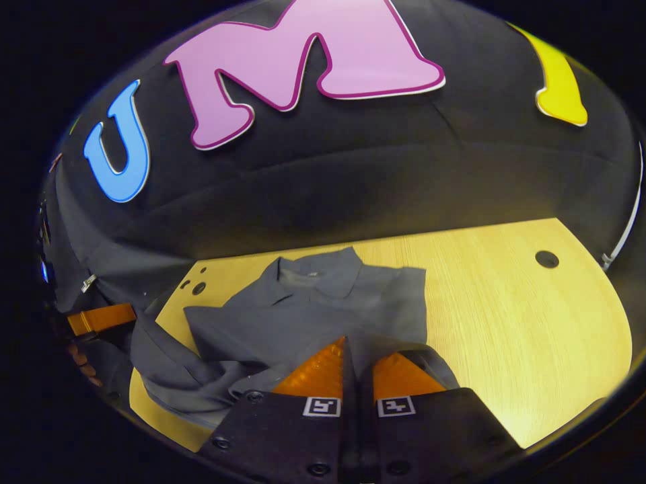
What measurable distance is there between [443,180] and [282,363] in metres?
0.408

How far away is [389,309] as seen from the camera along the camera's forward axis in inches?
11.70

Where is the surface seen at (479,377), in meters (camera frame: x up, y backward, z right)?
(-0.197, -0.165, 0.188)

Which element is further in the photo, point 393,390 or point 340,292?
point 340,292

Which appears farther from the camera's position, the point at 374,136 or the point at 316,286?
the point at 316,286

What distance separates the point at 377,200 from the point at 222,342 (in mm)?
386

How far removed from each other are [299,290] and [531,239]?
0.520 m

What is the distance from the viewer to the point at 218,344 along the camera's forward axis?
0.999 feet

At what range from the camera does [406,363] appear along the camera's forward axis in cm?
9.6

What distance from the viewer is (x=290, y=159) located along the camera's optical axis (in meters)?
0.295

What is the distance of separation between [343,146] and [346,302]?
0.278m

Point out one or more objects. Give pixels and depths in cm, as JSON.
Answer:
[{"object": "shirt", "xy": [390, 308], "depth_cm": 29.7}]

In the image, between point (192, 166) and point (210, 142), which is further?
point (192, 166)

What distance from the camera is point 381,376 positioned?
8.7 cm

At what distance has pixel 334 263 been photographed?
1.426 ft

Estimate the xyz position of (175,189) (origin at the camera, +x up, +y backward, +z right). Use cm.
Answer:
(11.9, -35.2, -30.6)

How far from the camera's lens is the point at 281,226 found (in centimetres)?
43.7

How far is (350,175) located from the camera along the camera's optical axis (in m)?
0.312
